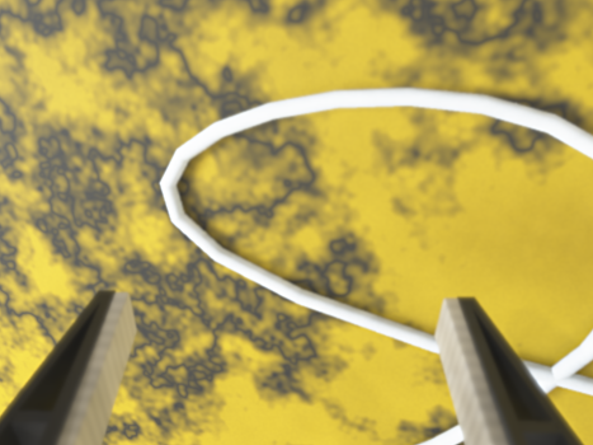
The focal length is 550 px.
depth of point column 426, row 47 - 11cm
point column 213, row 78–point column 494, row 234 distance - 7cm
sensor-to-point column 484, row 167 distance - 11cm
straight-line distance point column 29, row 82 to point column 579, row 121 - 12cm
